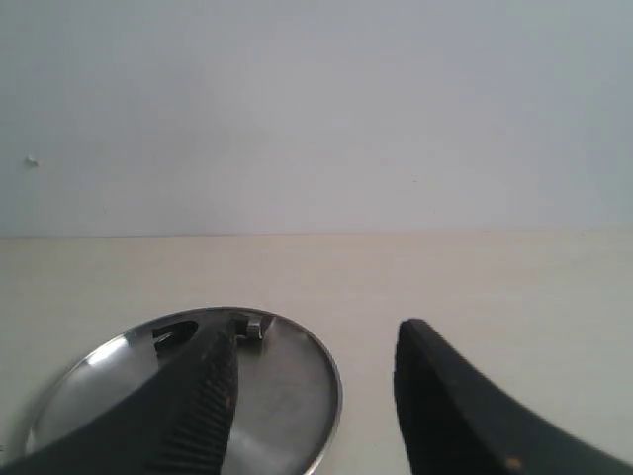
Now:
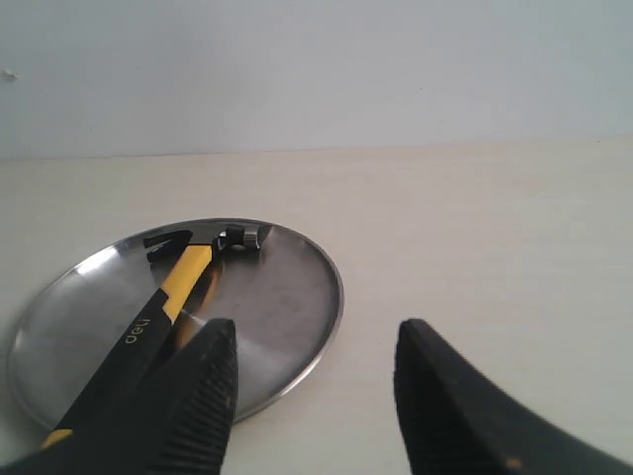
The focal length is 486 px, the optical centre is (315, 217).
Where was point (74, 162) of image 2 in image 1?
[84, 243]
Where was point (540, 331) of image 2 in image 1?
hidden
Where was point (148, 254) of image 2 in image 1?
[156, 344]
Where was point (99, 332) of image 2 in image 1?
hidden
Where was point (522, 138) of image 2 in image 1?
[509, 227]
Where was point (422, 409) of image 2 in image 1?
on the gripper
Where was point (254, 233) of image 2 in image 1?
[257, 323]
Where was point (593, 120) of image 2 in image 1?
[574, 212]
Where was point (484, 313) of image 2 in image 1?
hidden
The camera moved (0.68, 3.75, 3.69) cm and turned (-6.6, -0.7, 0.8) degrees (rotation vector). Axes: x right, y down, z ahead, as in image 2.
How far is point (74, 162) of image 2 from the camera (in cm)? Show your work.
In image 1: (84, 243)
Lens distortion: small
With the camera's turn undone = (84, 243) rotated by (6.6, 0.7, -0.8) degrees = (91, 190)
Parallax in y = 190 − 162 = 28 px
Pixels from centre = 190 − 217 = -27 px
Depth = (focal length × move down − pixels from centre × move ahead) / parallax = (486 × 3.75 − (-27) × 3.69) / 28 = (1822.5 − (-99.63)) / 28 = 1922.13 / 28 = 68.6 cm
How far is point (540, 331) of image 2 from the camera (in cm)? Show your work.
In image 1: hidden, so can't triangulate
Depth ≈ 37.0 cm
